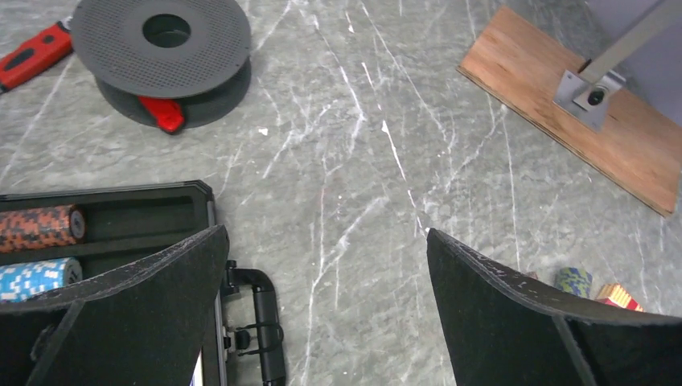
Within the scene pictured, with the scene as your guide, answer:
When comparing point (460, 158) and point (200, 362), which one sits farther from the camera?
point (460, 158)

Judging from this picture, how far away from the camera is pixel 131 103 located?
1.429ft

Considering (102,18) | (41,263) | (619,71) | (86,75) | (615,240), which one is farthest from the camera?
(619,71)

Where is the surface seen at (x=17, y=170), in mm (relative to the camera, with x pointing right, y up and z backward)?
(-360, 28, -382)

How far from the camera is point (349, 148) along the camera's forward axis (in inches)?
19.43

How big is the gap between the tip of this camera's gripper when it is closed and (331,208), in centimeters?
30.4

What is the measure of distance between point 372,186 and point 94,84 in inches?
15.15

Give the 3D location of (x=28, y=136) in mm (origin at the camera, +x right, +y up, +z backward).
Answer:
(-362, 68, -398)

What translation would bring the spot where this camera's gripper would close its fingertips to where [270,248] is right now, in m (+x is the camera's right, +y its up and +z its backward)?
(-0.077, -0.046, -0.267)

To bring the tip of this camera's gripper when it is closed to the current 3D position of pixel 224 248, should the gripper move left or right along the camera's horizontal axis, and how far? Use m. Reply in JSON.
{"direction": "left", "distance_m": 0.043}

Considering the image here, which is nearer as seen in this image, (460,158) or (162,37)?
(162,37)

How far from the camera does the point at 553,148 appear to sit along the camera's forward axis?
0.589 metres

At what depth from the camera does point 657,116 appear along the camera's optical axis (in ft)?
2.200

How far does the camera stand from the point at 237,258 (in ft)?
1.320

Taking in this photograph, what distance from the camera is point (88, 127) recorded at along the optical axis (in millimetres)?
418

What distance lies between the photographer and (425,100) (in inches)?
22.09

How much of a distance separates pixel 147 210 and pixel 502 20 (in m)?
0.699

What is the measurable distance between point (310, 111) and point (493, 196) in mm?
300

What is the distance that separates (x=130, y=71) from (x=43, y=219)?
0.592 feet

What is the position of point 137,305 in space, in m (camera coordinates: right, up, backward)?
(-0.050, -0.027, -0.084)

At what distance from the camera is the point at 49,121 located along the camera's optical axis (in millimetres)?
410

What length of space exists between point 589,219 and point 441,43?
1.269 ft

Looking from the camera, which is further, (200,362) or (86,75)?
(86,75)

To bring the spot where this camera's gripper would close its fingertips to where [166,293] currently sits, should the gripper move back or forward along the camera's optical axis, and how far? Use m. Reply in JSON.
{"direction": "back", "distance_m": 0.051}

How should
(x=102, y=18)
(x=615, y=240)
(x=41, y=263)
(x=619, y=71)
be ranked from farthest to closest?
(x=619, y=71) > (x=615, y=240) > (x=102, y=18) > (x=41, y=263)

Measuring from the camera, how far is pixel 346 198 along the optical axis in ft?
1.520

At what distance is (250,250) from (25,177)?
0.853 ft
